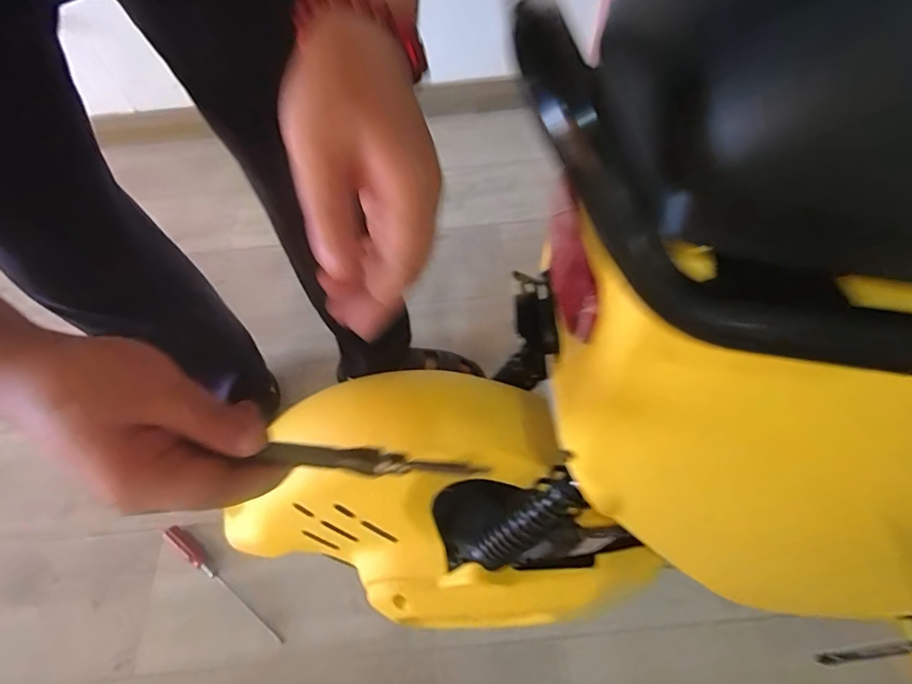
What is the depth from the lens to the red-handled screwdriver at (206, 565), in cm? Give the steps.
Opposite edges: (167, 528), (284, 641)
Physical span parallel to the image plane ~ 24.4 cm
Apparent span = sqrt((284 - 167)**2 + (641 - 528)**2) = 163 px
Focal length ~ 490 px
Depth = focal length * physical span / apparent span = 490 * 24.4 / 163 = 73.3 cm
